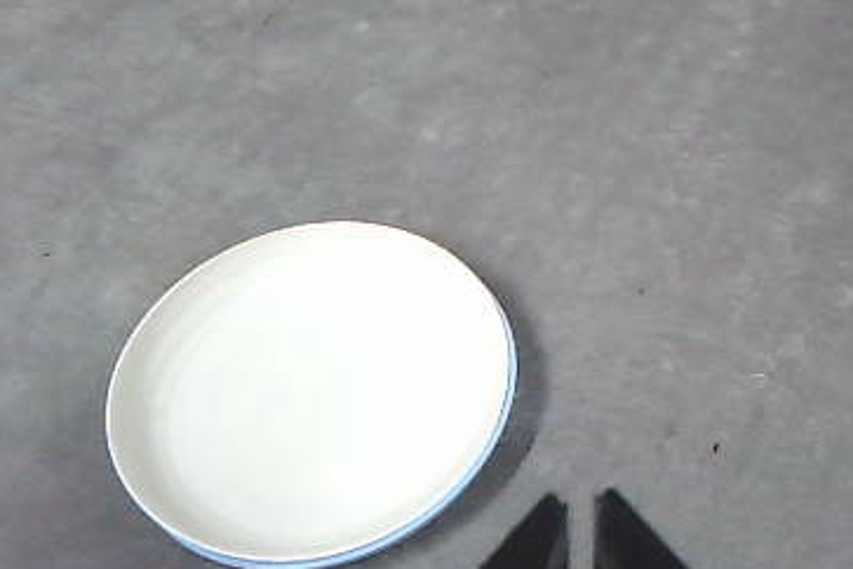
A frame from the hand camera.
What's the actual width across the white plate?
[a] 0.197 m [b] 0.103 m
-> a
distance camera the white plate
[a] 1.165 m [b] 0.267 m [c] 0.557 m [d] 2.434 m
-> c
